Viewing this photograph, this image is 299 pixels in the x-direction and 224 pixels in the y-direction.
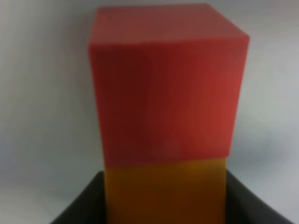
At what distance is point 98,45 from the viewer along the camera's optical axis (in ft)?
0.25

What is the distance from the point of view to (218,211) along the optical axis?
0.11m

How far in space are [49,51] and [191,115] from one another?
6.0cm

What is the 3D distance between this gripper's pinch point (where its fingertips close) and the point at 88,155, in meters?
0.04

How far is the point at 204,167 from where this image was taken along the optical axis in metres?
0.10

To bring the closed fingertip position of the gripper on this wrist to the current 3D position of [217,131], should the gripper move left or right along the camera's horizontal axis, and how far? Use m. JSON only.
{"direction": "right", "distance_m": 0.020}

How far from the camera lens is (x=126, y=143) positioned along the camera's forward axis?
0.09 m

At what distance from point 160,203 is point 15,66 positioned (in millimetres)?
75

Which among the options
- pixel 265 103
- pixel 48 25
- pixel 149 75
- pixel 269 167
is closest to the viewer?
pixel 149 75

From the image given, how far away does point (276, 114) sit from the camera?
137mm

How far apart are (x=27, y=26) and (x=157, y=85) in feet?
0.18

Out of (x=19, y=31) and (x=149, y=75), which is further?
(x=19, y=31)

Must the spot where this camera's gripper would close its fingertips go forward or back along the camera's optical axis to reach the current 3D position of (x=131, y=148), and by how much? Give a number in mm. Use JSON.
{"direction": "back", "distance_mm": 26}

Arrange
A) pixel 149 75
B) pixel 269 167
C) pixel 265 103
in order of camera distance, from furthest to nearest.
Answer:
pixel 269 167 → pixel 265 103 → pixel 149 75

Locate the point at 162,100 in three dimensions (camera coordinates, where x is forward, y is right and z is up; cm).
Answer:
(8.6, 0.4, 0.3)

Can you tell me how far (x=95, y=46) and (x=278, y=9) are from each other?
0.07 metres

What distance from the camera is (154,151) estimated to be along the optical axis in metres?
0.10

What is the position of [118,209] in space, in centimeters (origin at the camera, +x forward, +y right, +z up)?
(10.4, -1.2, -3.5)

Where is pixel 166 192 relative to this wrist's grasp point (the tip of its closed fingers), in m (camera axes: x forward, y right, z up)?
(-0.017, 0.003, 0.001)

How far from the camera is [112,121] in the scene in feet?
0.29

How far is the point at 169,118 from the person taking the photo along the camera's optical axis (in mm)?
89

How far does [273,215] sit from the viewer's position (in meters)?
0.10

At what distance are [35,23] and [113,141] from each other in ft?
0.17

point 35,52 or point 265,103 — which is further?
point 265,103

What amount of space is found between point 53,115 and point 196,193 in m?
0.07

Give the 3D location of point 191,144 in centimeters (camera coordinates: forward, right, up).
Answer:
(9.6, 1.4, -1.1)

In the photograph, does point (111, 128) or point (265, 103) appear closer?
point (111, 128)
